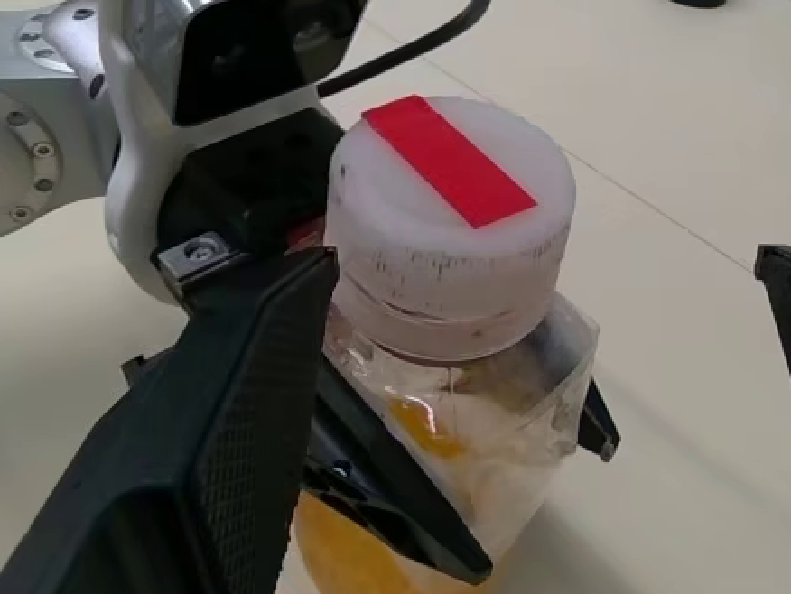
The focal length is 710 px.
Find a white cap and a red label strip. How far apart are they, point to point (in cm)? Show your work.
White cap: at (443, 291), depth ≈ 11.2 cm
Red label strip: at (472, 183), depth ≈ 11.8 cm
Gap in the image plane ≈ 1.8 cm
Depth gap = 11.8 − 11.2 = 0.6 cm
Straight-line distance = √(gap in the image plane² + depth gap²) = √(1.8² + 0.6²) = 1.9 cm
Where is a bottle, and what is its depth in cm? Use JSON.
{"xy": [452, 331], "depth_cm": 11.7}
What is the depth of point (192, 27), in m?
0.123
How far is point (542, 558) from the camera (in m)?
0.234
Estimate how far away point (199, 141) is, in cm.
16.6
